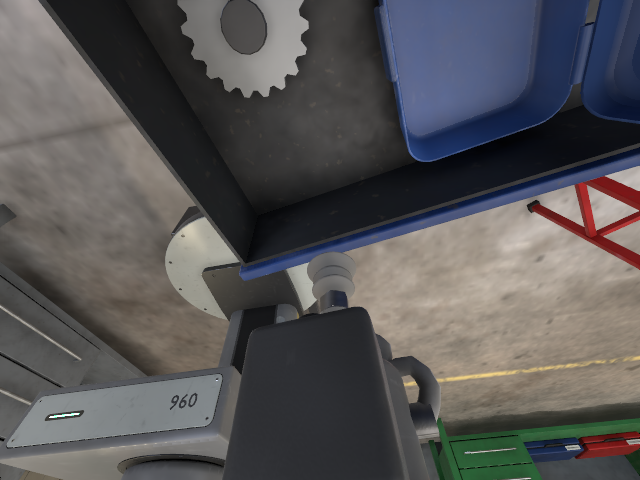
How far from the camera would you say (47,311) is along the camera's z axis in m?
0.92

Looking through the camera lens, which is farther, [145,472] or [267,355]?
[145,472]

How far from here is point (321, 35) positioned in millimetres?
227

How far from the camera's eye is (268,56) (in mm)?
222

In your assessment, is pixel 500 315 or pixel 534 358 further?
pixel 534 358

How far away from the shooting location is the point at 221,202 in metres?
0.26

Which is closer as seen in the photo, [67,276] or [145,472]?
[145,472]

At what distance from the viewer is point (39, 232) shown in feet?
3.01

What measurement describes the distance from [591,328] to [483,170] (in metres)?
1.86

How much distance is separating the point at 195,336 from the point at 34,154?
0.96m

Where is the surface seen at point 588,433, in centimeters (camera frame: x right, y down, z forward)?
(214.2, 154.3, 211.8)

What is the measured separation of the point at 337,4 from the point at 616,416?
3.84m

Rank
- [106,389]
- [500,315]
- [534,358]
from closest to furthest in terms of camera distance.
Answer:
[106,389], [500,315], [534,358]

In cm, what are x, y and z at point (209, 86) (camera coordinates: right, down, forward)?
(-10.3, -14.3, 24.8)

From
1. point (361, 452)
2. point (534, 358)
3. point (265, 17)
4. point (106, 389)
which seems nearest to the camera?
point (361, 452)

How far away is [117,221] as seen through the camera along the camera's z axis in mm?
902

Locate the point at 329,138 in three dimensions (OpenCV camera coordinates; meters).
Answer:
(0.010, -0.108, 0.282)

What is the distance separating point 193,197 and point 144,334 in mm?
1432

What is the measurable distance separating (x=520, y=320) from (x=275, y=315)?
132.2 cm

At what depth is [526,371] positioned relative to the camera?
1.74m

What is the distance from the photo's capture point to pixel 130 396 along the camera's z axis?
0.34 m

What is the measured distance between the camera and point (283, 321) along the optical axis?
7.1 cm

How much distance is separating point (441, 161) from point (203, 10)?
0.25 m
